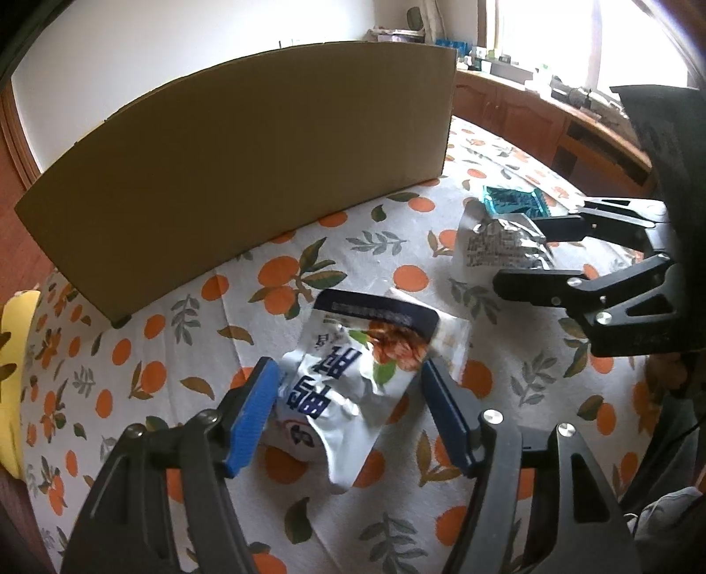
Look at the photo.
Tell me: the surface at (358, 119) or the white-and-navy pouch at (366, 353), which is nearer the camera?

the white-and-navy pouch at (366, 353)

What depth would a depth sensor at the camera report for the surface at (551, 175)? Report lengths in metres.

0.243 metres from the camera.

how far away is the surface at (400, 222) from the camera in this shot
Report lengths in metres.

About 0.188 metres from the camera.

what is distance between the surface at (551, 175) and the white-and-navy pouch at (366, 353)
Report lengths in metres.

I'd say 0.324 metres.

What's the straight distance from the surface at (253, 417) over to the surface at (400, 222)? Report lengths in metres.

Close to 0.157 metres.

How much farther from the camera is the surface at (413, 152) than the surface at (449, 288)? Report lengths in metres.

0.033 metres farther.

